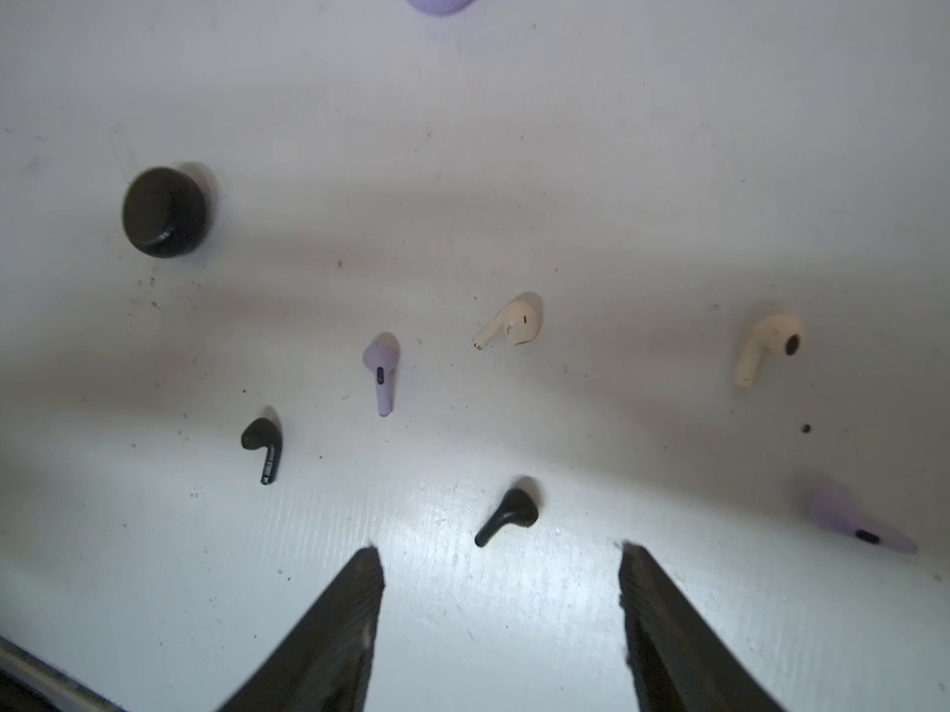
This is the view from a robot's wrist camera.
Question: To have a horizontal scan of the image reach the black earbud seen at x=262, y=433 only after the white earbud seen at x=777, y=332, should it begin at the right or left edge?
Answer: Right.

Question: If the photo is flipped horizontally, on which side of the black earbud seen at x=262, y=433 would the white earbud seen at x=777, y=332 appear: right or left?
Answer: Left.

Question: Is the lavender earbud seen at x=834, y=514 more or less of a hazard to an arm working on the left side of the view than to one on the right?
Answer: Less.

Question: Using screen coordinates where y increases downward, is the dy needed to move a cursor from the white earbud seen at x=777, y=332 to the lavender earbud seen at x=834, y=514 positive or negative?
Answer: Positive.

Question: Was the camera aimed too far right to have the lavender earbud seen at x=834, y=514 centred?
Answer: No.

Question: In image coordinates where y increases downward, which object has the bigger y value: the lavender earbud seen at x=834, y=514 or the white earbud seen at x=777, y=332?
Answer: The lavender earbud.

